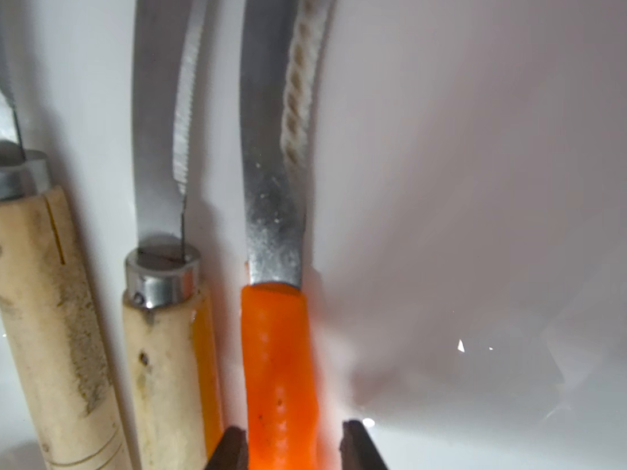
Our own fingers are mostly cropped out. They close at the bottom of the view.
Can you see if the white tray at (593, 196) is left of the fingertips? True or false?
false
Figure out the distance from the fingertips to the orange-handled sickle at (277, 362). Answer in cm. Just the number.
2.4
